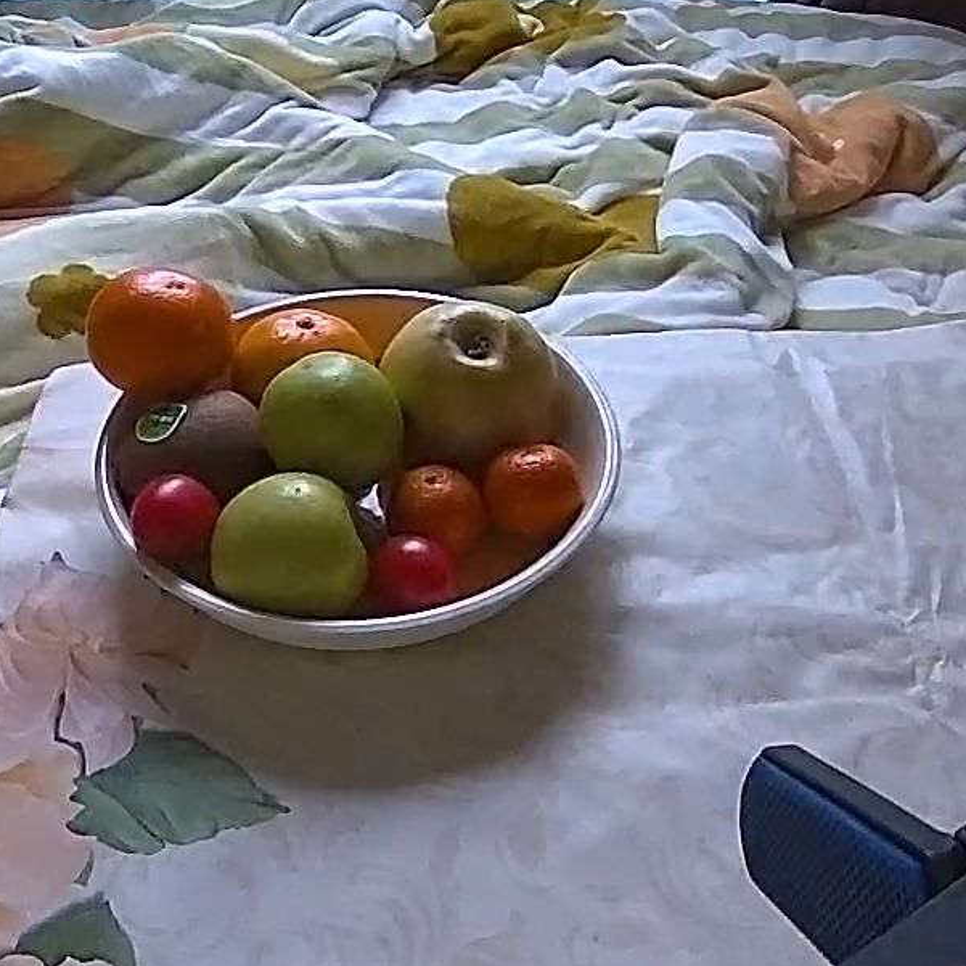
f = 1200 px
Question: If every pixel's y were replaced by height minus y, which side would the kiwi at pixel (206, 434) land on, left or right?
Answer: left

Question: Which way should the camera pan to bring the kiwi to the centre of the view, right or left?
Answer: left

